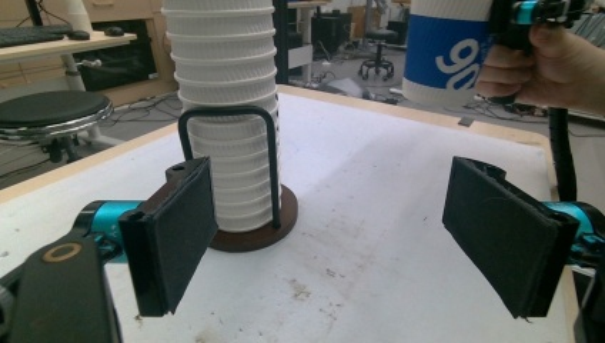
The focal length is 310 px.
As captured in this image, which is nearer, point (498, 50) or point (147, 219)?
point (147, 219)

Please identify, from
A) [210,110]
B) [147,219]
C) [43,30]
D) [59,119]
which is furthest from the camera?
[43,30]

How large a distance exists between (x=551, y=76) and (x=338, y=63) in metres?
3.675

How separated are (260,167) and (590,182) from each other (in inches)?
78.57

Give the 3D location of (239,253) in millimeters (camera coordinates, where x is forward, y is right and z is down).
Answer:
(272, -56, 72)

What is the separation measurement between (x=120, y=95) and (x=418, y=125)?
2.619 meters

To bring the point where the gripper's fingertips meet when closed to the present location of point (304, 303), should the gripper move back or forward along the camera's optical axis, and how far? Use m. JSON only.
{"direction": "forward", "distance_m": 0.116}

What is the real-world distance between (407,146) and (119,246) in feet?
1.441

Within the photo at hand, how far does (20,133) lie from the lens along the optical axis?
83.0 cm

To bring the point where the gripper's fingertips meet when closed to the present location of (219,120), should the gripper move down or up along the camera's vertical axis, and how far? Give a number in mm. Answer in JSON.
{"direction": "up", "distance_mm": 44}

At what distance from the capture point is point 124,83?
2.508 metres

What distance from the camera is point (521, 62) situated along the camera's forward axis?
292 millimetres

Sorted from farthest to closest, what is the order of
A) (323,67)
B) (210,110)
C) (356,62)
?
(356,62) > (323,67) > (210,110)

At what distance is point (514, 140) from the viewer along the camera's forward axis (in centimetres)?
49.0

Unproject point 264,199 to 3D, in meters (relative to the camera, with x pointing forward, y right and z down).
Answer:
(0.270, -0.033, 0.024)

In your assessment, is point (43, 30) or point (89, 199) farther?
point (43, 30)

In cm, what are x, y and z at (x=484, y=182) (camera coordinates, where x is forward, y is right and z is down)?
(8.2, 4.8, 0.3)

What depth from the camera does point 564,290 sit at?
9.45 inches

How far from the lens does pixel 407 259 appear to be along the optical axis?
26.7 cm

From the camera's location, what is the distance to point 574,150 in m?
1.853

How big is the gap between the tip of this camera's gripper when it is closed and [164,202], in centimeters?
5.9

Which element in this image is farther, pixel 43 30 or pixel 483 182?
pixel 43 30

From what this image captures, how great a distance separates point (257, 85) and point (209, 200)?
0.146 m

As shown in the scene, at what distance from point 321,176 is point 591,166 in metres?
2.040

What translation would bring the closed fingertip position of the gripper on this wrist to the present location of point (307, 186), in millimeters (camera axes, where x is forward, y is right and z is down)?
(252, -4, 10)

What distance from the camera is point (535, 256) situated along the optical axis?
0.210ft

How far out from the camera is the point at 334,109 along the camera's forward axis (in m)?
0.601
